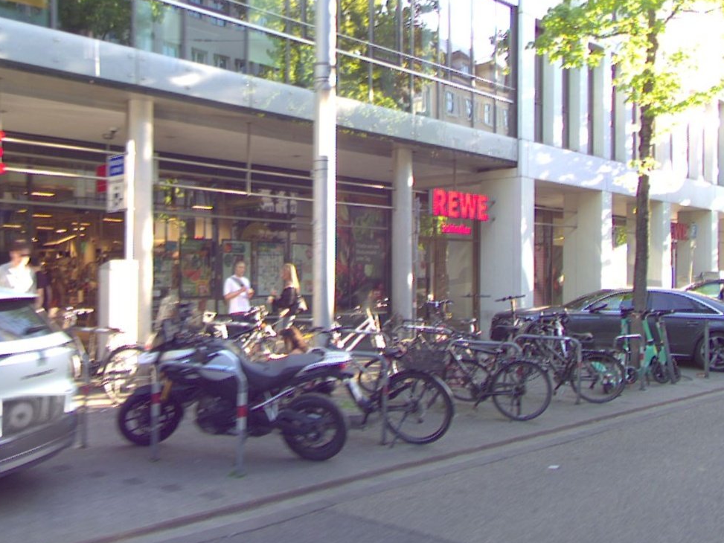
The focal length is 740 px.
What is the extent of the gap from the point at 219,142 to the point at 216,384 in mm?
8436

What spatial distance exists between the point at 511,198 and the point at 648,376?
6.65 metres

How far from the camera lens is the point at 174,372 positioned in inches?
249

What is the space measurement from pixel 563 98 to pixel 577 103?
3.36 ft

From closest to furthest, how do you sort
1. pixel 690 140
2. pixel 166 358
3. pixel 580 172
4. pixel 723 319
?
pixel 166 358 < pixel 723 319 < pixel 580 172 < pixel 690 140

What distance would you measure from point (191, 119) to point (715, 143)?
20.8m

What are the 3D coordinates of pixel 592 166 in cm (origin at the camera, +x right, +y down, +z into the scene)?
(577, -261, 2047)

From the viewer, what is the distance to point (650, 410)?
33.2 ft

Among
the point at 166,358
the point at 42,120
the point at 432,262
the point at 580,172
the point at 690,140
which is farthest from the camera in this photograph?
the point at 690,140

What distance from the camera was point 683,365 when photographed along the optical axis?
15.1m

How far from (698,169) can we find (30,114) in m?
21.9

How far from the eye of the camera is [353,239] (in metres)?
19.1

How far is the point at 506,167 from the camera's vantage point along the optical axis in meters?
18.2

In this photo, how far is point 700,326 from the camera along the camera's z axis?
15243 mm

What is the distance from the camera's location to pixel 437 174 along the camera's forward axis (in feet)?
63.6

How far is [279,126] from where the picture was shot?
1340 centimetres

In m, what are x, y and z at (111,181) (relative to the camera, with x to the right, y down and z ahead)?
(-3.41, -1.19, 9.65)

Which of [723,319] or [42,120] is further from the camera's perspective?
[723,319]

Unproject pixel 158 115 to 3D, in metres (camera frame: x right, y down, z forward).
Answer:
(-3.28, -2.44, 11.59)

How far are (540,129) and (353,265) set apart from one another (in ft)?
18.2

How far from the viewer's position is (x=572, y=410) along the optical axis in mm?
9880

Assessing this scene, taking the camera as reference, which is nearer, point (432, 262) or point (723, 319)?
point (723, 319)
